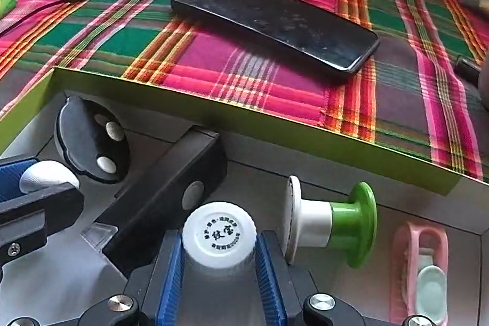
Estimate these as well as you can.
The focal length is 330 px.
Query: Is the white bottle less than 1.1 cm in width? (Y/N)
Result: N
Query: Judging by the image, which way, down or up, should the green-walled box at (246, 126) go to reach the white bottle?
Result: Down
